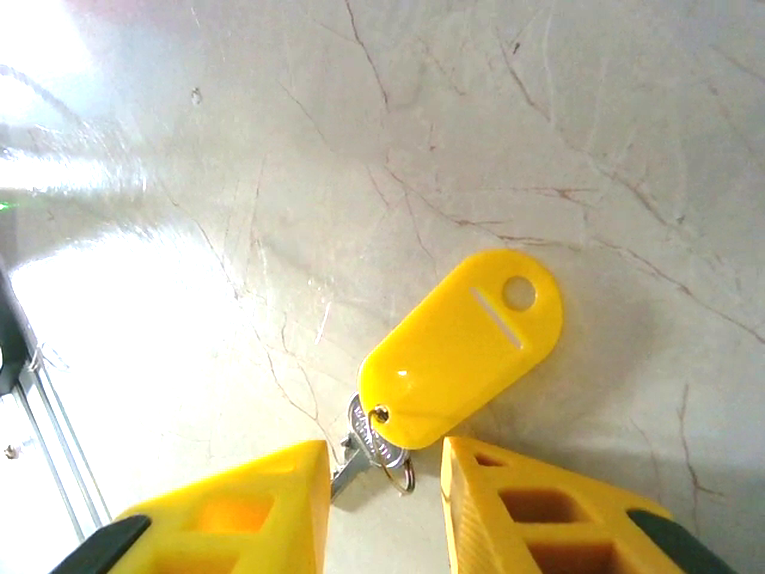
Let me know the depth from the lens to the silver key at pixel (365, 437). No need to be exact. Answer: 4 inches
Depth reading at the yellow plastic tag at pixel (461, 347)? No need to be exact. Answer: 3 inches
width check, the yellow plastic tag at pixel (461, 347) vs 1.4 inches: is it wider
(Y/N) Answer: N
